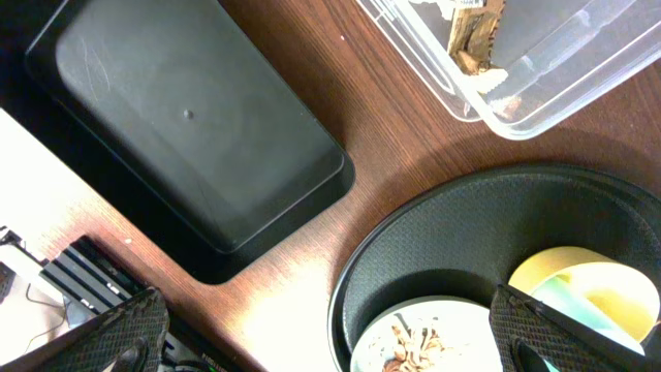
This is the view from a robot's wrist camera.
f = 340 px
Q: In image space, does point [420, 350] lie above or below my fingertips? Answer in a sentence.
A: In the picture, point [420, 350] is below the fingertips.
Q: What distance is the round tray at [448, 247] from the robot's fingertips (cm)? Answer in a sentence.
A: The round tray lies roughly 26 cm from the fingertips.
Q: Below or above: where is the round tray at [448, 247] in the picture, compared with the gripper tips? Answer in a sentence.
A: The round tray at [448, 247] appears above the gripper tips in the picture.
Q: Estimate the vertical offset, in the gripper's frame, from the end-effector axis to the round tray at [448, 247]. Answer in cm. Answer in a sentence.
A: In the end effector's frame, the vertical correction needed to align with the round tray at [448, 247] is 13 cm down.
